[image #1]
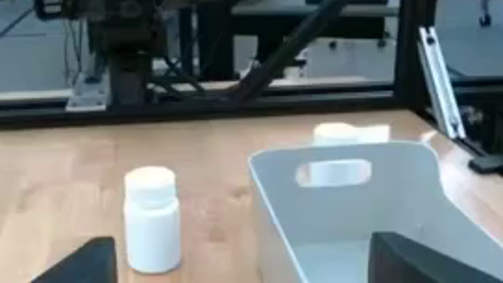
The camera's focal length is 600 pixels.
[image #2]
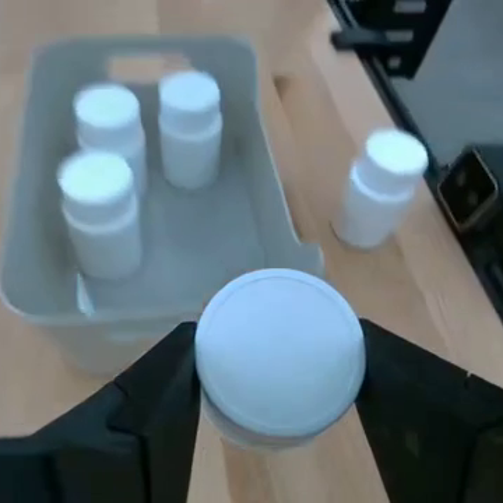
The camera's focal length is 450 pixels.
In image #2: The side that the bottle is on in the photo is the right.
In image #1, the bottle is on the left.
